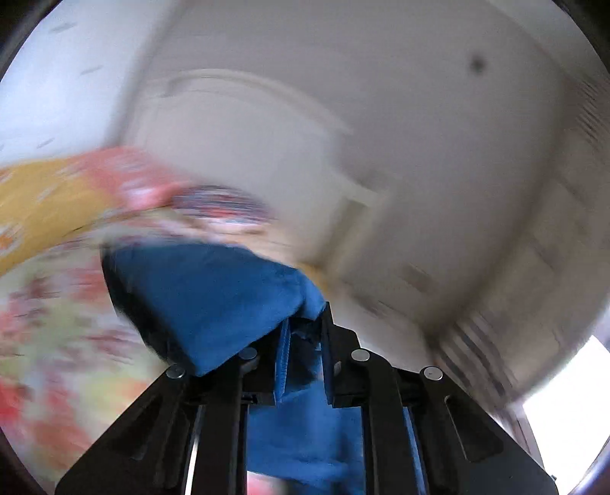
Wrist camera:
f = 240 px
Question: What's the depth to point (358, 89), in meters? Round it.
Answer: 0.87

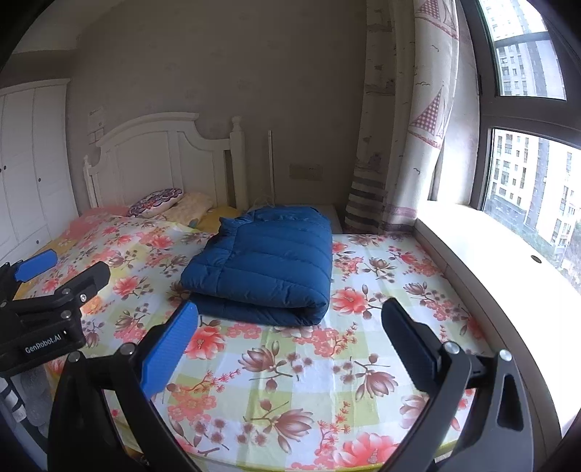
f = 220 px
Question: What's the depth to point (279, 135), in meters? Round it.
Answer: 1.20

